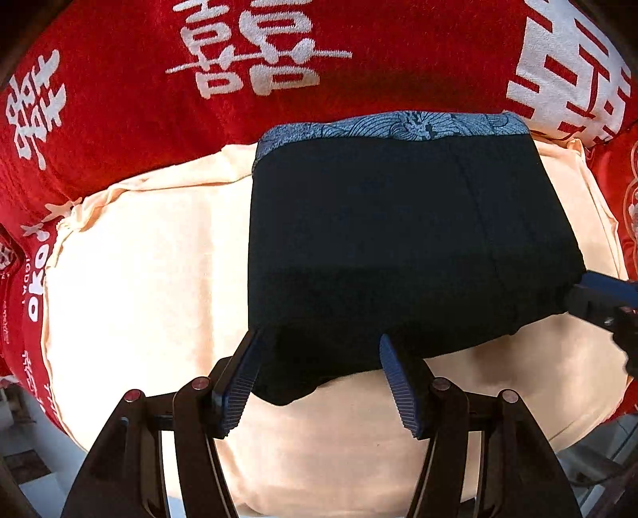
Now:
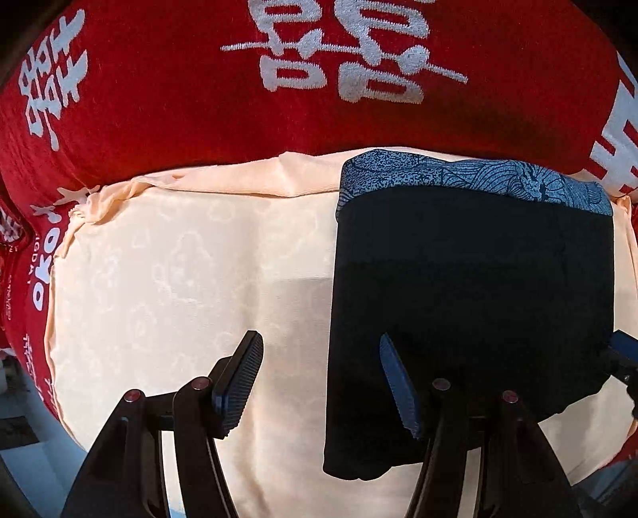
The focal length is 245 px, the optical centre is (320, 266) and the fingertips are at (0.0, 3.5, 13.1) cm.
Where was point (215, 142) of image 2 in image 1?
[171, 146]
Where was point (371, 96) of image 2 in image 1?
[278, 87]
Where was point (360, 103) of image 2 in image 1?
[272, 94]
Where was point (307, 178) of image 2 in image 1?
[243, 163]
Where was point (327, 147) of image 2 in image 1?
[257, 136]
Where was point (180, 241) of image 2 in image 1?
[150, 234]
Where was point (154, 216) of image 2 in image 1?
[128, 217]
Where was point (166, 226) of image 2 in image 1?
[138, 223]
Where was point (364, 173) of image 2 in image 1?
[265, 143]
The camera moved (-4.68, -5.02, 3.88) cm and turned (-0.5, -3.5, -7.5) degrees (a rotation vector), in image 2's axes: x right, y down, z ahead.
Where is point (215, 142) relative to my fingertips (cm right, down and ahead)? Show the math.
In image 1: (171, 146)
Lens distortion: too large to triangulate
Depth ~ 21.7 cm
Right of the camera ~ -11.1 cm
Down from the camera ~ -13.1 cm
Offset = (right, down, depth) - fingertips = (-11.1, -13.1, 21.7) - (0.0, 3.5, 13.1) = (-11.1, -16.6, 8.6) cm
Between the fingers? no
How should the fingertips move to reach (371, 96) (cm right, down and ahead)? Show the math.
In image 1: (278, 87)
Lens distortion: too large to triangulate
Depth ~ 15.7 cm
Right of the camera ~ 4.0 cm
Down from the camera ~ -13.6 cm
Offset = (right, down, depth) - fingertips = (4.0, -13.6, 15.7) - (0.0, 3.5, 13.1) = (4.0, -17.1, 2.6) cm
Between the fingers? no
